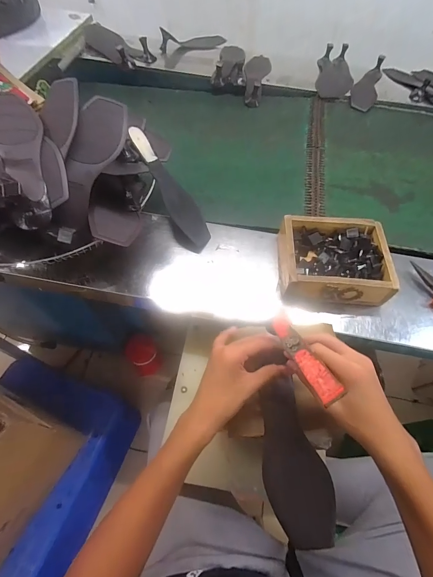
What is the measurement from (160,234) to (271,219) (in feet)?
0.788

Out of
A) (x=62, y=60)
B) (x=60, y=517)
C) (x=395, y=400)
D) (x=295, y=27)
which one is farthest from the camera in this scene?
(x=295, y=27)

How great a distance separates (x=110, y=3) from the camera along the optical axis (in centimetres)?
157.0

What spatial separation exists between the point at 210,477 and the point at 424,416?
3.692ft

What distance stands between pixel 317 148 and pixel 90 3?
1.675 meters

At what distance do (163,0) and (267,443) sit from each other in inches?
83.58

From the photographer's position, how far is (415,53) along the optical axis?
1.448m

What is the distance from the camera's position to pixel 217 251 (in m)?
0.569

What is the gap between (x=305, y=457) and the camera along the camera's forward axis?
378mm

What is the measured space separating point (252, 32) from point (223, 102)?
101.5 centimetres

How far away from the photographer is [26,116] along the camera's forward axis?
436mm

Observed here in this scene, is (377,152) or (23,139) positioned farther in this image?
(377,152)

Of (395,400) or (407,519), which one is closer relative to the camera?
(407,519)

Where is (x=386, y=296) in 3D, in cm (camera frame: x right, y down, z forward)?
(28.2, 1.2, 48.4)

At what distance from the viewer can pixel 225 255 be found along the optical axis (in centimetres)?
56.3

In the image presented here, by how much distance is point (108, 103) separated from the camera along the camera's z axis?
1.509 ft

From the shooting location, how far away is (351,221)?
1.753 ft

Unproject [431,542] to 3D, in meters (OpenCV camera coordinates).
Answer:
(0.204, 0.241, 0.277)

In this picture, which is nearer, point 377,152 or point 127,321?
point 377,152

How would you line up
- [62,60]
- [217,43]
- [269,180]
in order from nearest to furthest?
[269,180] → [62,60] → [217,43]

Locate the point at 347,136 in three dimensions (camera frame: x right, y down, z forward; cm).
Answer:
(36.0, -41.7, 79.7)

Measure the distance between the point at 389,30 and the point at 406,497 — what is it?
1.948 metres

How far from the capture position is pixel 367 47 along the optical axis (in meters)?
1.444
